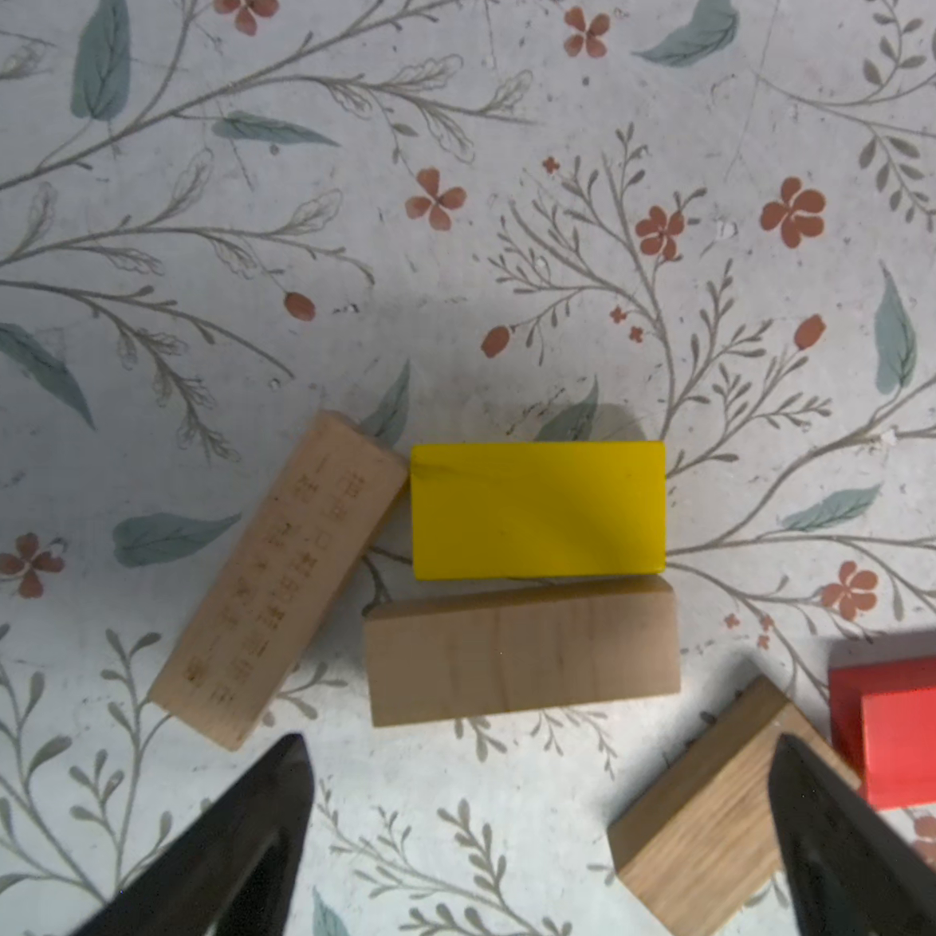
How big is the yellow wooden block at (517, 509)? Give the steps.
True size: about 5.9 cm
Opposite edges: (412, 512), (665, 507)
Apparent size = sqrt((665 - 412)^2 + (512 - 507)^2) = 253 px
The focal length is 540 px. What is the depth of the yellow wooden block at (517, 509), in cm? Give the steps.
Distance from the camera = focal length * true size / apparent size = 540 * 5.9 / 253 = 12.6 cm
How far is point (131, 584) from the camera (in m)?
0.134
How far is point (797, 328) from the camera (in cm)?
14.2
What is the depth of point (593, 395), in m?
0.139
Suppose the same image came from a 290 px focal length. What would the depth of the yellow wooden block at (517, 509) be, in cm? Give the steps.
Distance from the camera = focal length * true size / apparent size = 290 * 5.9 / 253 = 6.8 cm
